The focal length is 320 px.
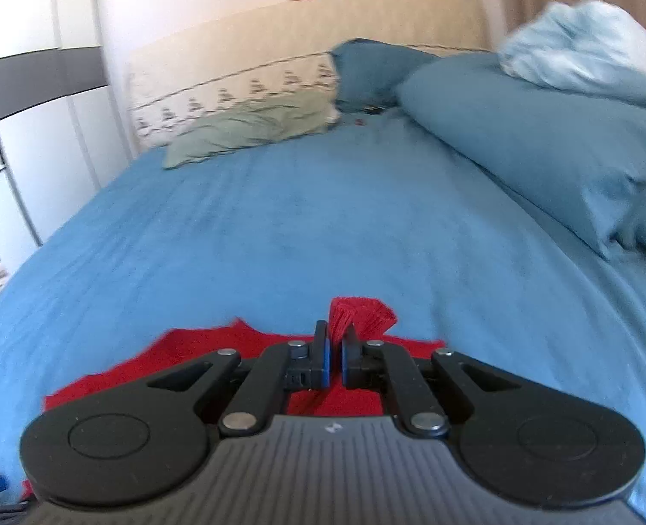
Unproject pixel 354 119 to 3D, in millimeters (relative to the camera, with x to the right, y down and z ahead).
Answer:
(106, -493, 1024)

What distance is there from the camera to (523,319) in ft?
0.848

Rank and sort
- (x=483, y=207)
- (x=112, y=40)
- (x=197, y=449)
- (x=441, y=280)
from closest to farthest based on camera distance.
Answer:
(x=197, y=449) < (x=441, y=280) < (x=483, y=207) < (x=112, y=40)

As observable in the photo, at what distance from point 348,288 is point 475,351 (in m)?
0.157

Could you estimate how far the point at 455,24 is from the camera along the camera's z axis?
105.6 centimetres

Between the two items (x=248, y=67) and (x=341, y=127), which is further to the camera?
(x=248, y=67)

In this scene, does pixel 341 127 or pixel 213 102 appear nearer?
pixel 341 127

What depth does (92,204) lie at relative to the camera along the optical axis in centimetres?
86.1

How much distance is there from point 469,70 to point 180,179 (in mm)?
857

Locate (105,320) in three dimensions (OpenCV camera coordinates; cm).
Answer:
(-31.9, 8.5, 38.3)

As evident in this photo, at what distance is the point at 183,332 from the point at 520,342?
0.350 m

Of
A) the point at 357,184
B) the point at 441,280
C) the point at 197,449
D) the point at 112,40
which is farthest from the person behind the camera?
the point at 112,40

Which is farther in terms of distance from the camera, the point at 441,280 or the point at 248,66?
the point at 248,66

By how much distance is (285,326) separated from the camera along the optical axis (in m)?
0.326

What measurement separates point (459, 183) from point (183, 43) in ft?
4.749

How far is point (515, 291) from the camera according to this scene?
0.940 ft

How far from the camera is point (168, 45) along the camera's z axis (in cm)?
115.4

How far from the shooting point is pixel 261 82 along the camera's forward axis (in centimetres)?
124.0

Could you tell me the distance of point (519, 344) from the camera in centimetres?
23.9

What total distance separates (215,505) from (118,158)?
1.864m

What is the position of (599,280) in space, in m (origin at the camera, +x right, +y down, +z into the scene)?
(0.306, 0.020, 0.254)

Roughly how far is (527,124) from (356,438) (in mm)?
485

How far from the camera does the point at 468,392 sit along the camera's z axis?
6.5cm
